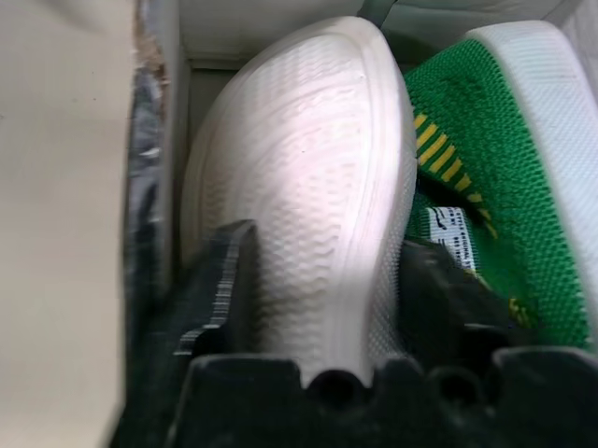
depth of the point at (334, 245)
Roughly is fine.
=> around 0.09 meters
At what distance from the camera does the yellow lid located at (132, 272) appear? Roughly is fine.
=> no yellow lid in view
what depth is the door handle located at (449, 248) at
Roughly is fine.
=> not in frame
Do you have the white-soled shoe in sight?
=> yes
